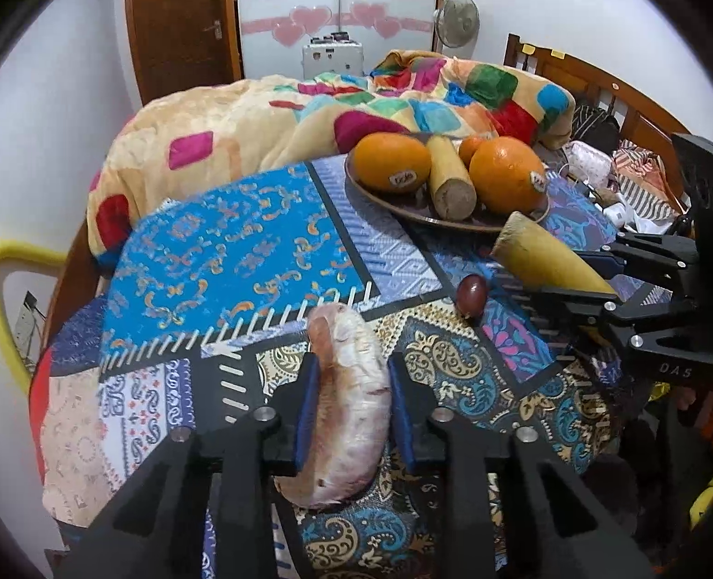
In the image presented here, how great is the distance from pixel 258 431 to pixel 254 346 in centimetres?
8.3

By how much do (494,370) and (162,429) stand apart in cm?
18.1

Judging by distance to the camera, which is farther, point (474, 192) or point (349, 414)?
point (474, 192)

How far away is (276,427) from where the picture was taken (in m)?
0.074

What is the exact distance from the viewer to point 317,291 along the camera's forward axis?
6.75 inches

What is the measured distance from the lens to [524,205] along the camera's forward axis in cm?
17.8

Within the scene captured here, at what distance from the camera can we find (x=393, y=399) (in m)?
0.100

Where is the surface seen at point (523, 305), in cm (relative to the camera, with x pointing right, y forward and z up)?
(10.8, 16.0, -1.0)

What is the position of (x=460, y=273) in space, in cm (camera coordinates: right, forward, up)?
(6.9, 17.8, 1.1)

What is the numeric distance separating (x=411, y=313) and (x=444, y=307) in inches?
0.81

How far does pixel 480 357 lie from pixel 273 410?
0.111 m

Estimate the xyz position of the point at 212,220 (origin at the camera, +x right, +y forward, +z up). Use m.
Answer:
(-0.128, 0.222, 0.062)

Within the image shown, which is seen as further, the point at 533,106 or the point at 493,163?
the point at 533,106

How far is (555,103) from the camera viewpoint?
451 millimetres

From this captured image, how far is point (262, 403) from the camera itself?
0.126 meters

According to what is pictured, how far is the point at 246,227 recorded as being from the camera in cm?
21.4

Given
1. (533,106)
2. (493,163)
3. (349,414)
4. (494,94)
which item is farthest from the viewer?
(494,94)

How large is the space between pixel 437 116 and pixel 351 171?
456 mm

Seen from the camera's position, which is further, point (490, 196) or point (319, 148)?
point (319, 148)

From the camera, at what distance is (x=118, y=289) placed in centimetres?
17.7

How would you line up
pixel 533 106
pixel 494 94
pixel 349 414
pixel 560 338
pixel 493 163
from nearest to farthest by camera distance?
1. pixel 349 414
2. pixel 560 338
3. pixel 493 163
4. pixel 533 106
5. pixel 494 94

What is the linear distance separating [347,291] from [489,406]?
10.4cm

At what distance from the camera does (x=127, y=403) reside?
0.381 feet
